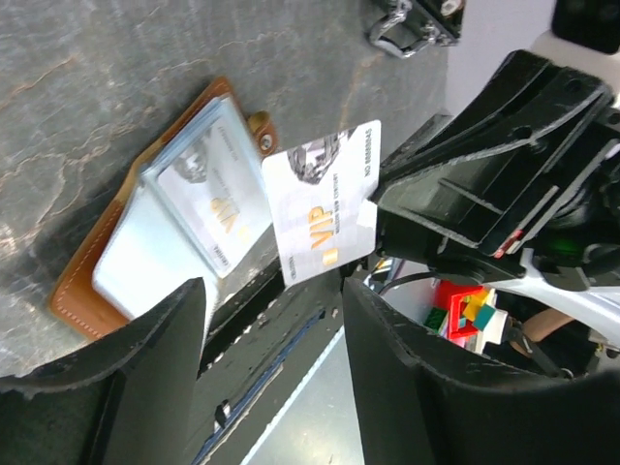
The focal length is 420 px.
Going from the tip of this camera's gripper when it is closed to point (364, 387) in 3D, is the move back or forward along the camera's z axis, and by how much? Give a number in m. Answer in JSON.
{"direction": "back", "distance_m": 0.038}

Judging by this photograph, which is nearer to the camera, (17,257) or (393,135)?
(17,257)

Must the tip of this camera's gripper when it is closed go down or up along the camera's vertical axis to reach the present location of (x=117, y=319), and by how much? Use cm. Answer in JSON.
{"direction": "down", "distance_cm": 2.5}

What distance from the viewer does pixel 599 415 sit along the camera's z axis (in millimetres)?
37

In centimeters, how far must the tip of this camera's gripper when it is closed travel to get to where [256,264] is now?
17.0

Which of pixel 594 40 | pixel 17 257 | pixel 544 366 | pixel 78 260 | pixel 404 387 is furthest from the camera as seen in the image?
pixel 544 366

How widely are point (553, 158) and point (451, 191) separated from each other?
0.06 metres

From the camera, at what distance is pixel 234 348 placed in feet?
1.02

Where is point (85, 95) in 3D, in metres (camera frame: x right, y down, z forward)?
(-0.100, -0.061, 0.178)

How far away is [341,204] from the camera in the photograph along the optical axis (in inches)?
7.79

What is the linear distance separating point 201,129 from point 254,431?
26.1 centimetres

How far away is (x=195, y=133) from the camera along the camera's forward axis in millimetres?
218

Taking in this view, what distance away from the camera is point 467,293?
853 mm

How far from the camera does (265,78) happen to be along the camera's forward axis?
0.28 metres

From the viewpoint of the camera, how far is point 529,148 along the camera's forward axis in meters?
0.23

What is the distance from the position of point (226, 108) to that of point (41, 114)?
0.310 ft

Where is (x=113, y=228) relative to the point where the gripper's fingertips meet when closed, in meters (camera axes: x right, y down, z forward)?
(-0.082, -0.021, 0.047)

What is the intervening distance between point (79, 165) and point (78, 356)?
5.23 inches

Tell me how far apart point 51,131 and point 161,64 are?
6.8 cm

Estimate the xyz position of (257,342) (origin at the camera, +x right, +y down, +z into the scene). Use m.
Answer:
(-0.043, 0.089, 0.336)

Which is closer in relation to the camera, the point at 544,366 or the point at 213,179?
the point at 213,179

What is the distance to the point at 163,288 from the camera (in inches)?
8.67

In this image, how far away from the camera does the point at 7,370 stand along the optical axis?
171mm

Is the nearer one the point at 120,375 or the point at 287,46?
the point at 120,375

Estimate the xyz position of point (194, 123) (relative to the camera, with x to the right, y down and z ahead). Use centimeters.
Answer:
(-6.2, -5.8, 21.9)

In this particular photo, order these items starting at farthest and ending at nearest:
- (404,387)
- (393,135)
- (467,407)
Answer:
(393,135) > (404,387) > (467,407)

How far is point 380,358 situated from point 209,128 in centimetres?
17.1
